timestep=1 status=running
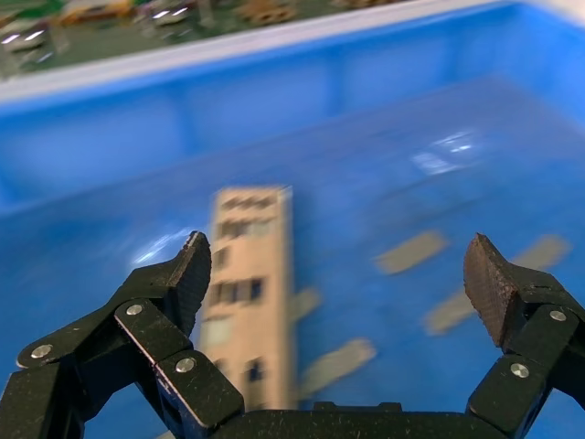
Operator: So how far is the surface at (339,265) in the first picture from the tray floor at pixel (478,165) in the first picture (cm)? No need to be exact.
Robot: I'd say 15 centimetres.
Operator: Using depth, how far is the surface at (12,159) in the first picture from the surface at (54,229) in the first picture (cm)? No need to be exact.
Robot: Around 5 centimetres.
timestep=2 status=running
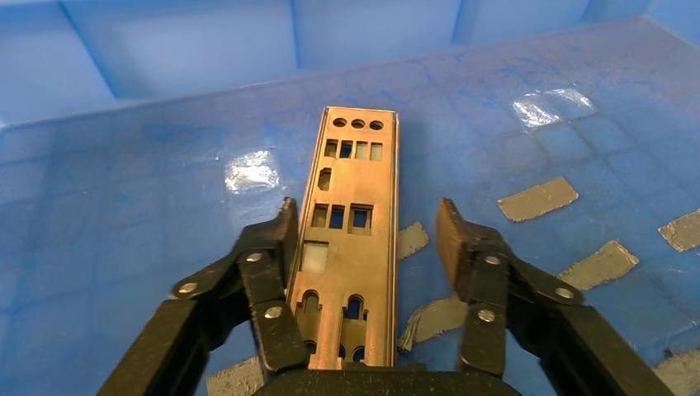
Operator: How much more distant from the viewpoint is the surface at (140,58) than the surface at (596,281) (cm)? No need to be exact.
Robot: About 6 centimetres further away.
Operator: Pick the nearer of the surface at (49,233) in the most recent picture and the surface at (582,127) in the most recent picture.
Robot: The surface at (49,233) in the most recent picture is closest.
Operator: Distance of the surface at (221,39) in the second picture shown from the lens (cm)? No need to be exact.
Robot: 27 centimetres.
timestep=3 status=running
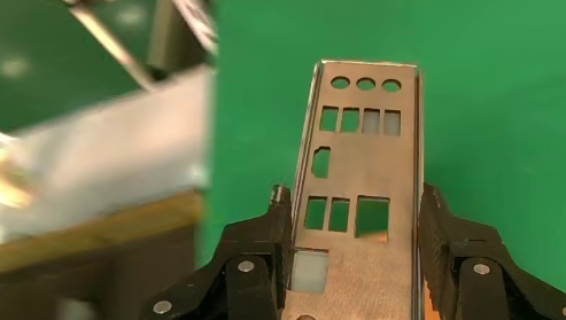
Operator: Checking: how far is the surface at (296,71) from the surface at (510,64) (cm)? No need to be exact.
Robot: My estimate is 22 centimetres.
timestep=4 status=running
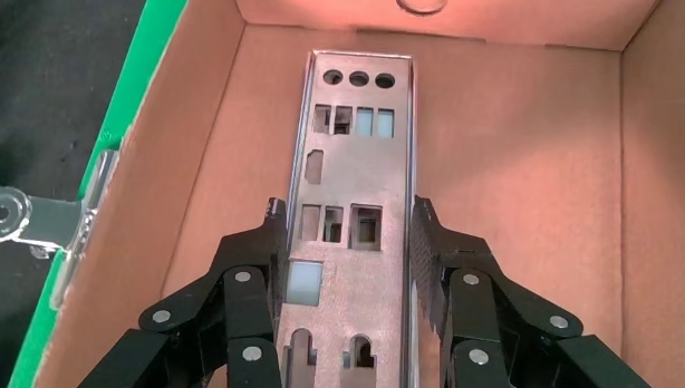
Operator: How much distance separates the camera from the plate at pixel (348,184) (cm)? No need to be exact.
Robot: The depth is 18 centimetres.
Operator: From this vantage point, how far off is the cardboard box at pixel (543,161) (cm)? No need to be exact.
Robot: It's about 20 centimetres away.
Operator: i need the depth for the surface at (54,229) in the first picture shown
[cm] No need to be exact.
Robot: Its depth is about 29 centimetres.
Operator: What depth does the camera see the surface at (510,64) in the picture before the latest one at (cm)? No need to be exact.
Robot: Maybe 46 centimetres.
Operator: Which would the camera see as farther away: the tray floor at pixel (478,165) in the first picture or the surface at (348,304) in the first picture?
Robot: The tray floor at pixel (478,165) in the first picture is further away.
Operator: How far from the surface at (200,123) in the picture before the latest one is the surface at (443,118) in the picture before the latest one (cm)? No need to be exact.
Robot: ~40 centimetres
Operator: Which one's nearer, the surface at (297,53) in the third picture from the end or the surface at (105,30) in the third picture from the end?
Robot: The closer one is the surface at (105,30) in the third picture from the end.
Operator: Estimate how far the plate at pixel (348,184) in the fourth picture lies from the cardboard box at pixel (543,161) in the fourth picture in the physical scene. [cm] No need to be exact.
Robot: Close to 8 centimetres.
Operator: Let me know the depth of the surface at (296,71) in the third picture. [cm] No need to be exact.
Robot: Depth: 56 centimetres.
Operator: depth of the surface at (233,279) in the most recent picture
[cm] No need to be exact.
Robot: I'd estimate 12 centimetres.
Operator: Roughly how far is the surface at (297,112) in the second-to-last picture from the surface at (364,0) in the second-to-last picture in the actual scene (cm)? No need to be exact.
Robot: Roughly 17 centimetres.
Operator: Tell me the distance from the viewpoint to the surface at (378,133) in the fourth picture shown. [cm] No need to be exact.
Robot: It's roughly 19 centimetres from the lens.
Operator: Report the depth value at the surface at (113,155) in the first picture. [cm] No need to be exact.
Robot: About 30 centimetres from the camera.
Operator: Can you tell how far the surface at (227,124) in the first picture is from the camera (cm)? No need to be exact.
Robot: Roughly 32 centimetres.
